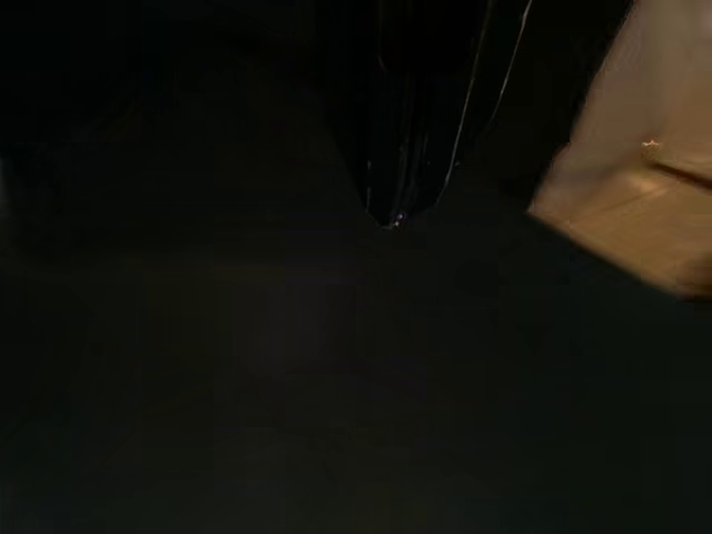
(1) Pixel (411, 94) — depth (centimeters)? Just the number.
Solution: 7.0
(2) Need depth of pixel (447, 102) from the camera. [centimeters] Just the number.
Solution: 7.0
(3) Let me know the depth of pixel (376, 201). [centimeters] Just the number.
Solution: 9.5
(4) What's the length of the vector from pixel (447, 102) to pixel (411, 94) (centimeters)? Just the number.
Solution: 0.6
